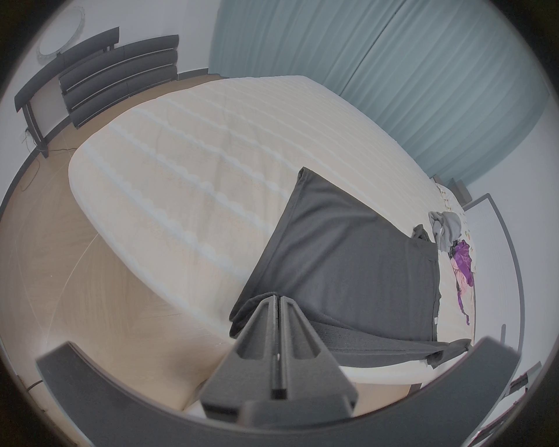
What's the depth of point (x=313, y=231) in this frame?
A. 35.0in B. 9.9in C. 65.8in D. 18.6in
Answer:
B
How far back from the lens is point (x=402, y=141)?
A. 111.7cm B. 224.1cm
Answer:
A
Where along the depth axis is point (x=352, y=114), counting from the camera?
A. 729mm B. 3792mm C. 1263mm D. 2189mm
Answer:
A
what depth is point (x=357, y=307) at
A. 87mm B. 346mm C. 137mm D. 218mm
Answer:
D
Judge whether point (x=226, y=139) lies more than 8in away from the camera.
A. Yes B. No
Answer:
A
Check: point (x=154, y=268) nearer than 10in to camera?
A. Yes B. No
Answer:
A
